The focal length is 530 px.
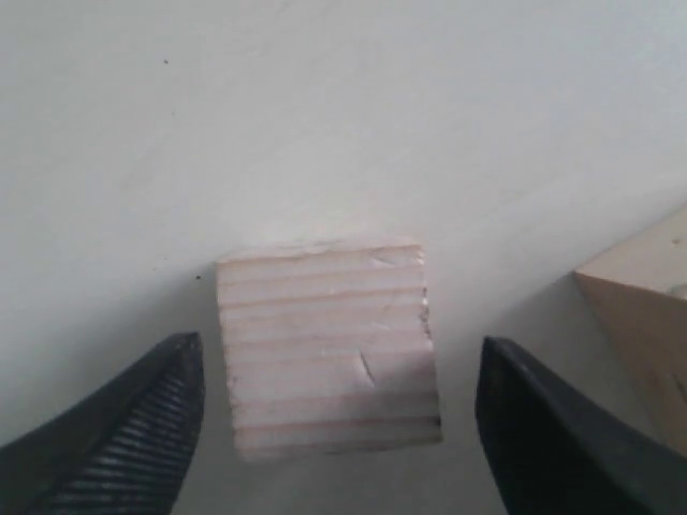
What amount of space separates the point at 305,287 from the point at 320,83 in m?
0.077

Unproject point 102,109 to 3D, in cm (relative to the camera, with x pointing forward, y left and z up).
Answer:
(16.7, 7.5, 3.9)

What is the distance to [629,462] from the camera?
0.072 meters

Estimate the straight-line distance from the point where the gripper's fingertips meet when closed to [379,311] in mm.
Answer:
16

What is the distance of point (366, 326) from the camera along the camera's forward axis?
124 millimetres

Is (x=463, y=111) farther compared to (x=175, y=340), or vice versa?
(x=463, y=111)

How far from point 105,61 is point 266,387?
0.375 feet

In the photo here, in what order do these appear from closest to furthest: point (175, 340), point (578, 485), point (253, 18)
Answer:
1. point (578, 485)
2. point (175, 340)
3. point (253, 18)

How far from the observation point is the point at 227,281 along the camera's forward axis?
0.123 metres

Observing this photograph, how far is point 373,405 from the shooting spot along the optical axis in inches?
4.90

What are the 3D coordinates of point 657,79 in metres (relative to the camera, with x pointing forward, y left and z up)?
(0.176, -0.104, 0.051)

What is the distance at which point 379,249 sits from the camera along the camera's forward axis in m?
0.124

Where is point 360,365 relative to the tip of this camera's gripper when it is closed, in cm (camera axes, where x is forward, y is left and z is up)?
(0.5, -0.3, 0.1)

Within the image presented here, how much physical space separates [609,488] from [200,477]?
13.9 centimetres

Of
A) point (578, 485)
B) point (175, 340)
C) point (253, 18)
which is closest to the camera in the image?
point (578, 485)

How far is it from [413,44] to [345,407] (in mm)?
114

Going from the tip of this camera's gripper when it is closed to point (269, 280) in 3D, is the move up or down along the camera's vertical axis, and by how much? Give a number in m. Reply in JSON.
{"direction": "up", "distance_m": 0.021}

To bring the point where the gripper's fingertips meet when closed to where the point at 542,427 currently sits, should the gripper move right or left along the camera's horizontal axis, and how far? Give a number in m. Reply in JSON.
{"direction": "right", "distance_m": 0.032}

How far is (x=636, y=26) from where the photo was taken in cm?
17.5

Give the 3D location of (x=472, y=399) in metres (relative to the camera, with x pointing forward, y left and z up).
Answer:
(0.176, -0.044, -0.055)

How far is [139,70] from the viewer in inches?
6.58

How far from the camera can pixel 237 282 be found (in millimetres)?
123

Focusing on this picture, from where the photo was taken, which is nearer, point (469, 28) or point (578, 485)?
point (578, 485)

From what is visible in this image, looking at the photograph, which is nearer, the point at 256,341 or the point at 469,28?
the point at 256,341

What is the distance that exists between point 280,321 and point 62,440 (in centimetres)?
5.6

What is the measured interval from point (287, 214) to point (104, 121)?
64 millimetres

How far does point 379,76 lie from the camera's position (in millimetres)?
171
